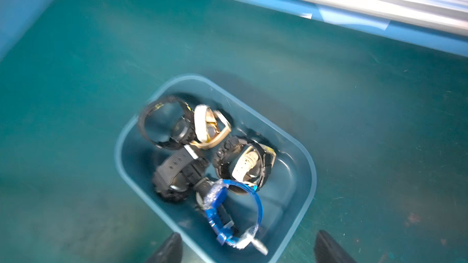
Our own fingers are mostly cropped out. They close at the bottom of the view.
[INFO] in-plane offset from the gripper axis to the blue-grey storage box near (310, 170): Right: 77 mm, then down: 30 mm
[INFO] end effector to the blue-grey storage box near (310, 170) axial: 117 mm
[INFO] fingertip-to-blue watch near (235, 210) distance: 175 mm
